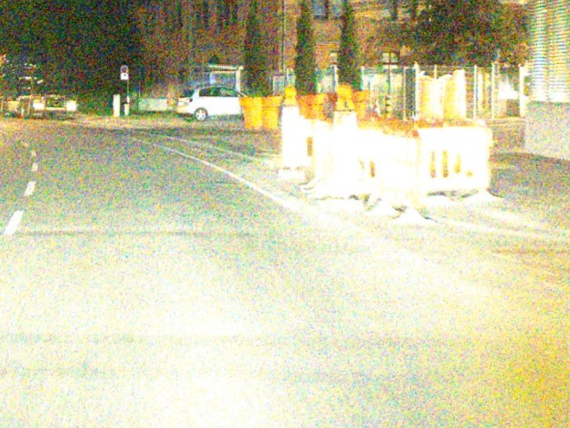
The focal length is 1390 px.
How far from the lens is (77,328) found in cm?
917

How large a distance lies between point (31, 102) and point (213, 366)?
2811 inches

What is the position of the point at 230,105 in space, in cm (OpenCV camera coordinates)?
(-256, -485, 6498)

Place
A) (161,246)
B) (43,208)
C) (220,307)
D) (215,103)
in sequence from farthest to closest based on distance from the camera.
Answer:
(215,103), (43,208), (161,246), (220,307)

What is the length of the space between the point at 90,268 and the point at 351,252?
2827mm

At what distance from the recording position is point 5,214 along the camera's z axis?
17.4 metres

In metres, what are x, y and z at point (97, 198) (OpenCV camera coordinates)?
(-2.68, -0.21, 19.78)

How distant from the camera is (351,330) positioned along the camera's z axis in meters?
9.26

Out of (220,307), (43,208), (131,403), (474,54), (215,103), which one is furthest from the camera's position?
(474,54)

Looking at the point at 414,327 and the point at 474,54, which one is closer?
the point at 414,327

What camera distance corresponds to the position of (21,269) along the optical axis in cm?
1191

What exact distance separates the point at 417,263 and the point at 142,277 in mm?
2847

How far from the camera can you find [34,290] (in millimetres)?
10914

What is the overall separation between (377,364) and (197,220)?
8.76 meters

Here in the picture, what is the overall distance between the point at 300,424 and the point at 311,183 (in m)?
16.9

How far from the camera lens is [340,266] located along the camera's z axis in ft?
40.8

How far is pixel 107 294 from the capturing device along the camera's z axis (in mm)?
10619

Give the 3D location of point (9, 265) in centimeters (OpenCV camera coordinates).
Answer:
(-242, 43, 1224)

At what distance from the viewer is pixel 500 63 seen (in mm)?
69729

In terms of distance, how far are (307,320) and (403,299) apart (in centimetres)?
123

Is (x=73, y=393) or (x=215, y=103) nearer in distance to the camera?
(x=73, y=393)

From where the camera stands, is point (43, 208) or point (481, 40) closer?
point (43, 208)

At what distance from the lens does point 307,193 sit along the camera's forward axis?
21498 mm
